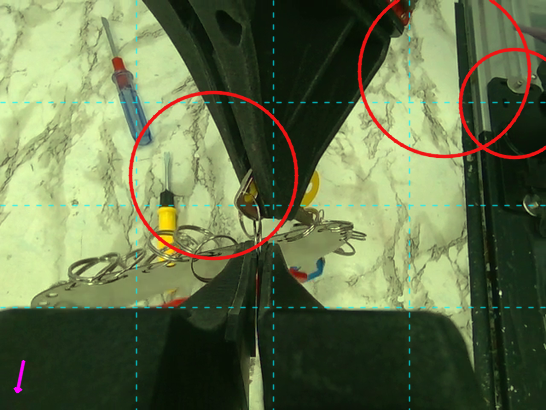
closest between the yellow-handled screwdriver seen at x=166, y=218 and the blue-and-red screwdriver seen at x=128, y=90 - the yellow-handled screwdriver
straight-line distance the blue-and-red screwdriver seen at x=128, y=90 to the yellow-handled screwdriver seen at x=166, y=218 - 6 inches
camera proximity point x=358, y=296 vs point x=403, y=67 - point x=358, y=296
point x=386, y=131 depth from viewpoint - 16 inches
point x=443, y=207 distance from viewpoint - 15 inches
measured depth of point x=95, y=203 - 13 inches
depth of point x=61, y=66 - 16 inches
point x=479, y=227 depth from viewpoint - 15 inches
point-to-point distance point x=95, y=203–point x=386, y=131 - 13 inches
